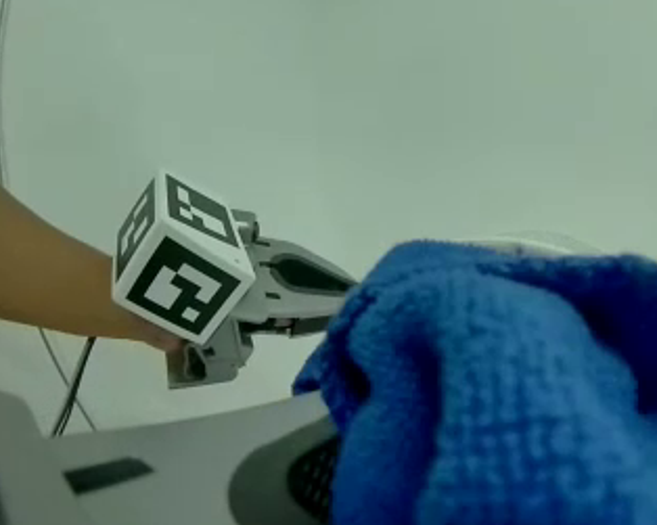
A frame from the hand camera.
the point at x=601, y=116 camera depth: 15.1in.
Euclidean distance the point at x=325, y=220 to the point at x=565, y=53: 27.3in.
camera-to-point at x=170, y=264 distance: 7.4in.
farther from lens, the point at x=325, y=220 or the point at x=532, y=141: The point at x=325, y=220.
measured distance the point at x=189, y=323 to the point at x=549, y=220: 23.2in.
